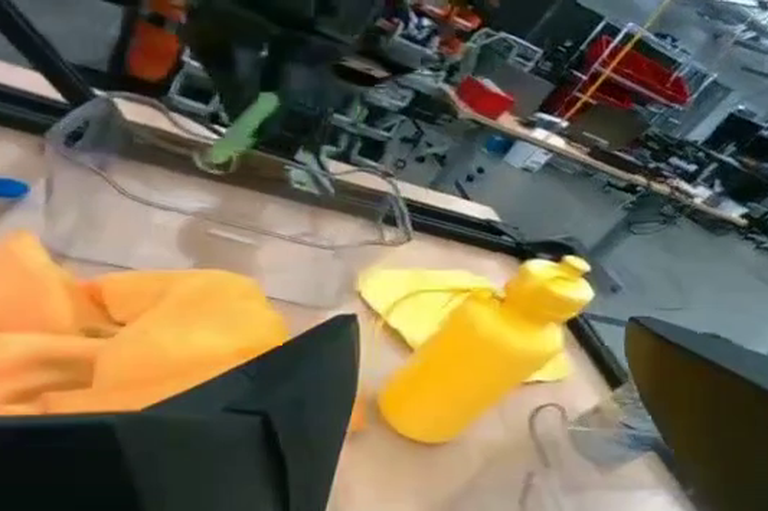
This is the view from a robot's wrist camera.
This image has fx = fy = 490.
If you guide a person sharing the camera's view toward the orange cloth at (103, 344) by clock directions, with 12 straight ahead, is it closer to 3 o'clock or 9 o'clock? 9 o'clock
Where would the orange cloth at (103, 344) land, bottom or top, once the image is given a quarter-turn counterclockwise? bottom
